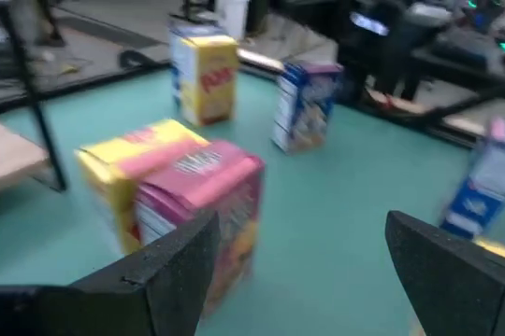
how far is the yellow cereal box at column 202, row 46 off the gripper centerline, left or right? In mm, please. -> Left by 109 mm
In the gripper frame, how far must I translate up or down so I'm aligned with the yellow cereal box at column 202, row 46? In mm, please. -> Up by 75 mm
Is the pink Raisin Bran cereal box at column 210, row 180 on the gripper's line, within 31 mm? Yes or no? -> No
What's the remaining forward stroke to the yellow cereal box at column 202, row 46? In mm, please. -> Roughly 334 mm
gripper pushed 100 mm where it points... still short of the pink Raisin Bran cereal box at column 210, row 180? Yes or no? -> No
